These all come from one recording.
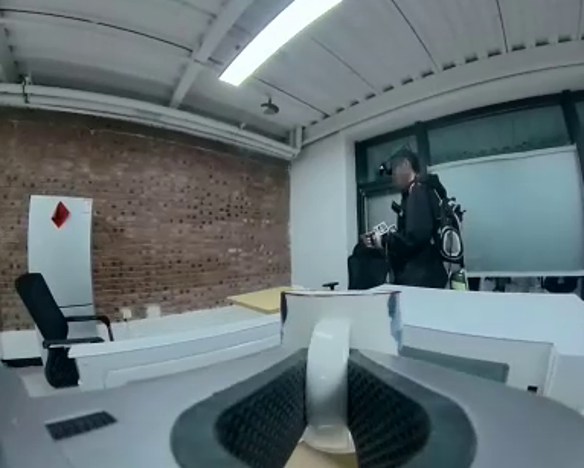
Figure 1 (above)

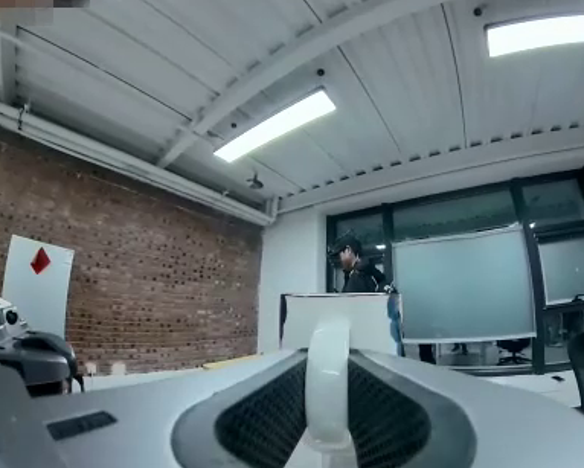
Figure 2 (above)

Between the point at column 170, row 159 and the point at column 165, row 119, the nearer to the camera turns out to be the point at column 165, row 119.
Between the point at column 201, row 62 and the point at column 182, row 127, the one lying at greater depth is the point at column 182, row 127.
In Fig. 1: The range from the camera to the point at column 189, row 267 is 2.70 m.
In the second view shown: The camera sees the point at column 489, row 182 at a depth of 2.14 m.
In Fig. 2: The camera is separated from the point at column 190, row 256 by 2.96 m.
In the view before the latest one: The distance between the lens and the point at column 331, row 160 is 3.08 m.
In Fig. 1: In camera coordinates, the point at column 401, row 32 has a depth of 1.45 m.
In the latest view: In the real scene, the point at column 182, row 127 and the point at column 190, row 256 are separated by 1.58 m, point to point.
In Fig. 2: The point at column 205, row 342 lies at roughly 2.86 m from the camera.
